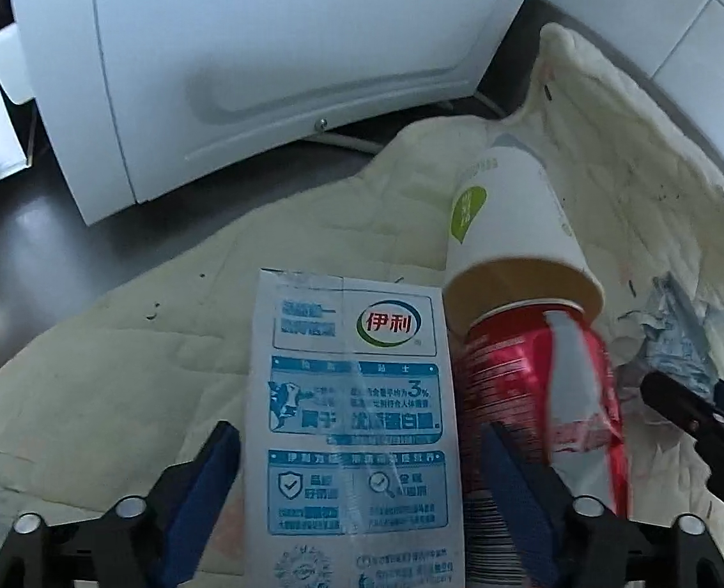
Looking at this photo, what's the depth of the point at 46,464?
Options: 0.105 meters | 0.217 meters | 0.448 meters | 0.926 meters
0.105 meters
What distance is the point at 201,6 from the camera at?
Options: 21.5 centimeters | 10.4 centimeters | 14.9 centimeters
10.4 centimeters
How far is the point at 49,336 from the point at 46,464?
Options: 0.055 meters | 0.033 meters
0.055 meters
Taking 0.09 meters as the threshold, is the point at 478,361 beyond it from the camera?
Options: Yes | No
Yes
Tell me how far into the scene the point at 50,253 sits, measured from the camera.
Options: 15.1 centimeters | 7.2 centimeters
15.1 centimeters
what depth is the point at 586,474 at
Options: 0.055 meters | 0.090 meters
0.090 meters
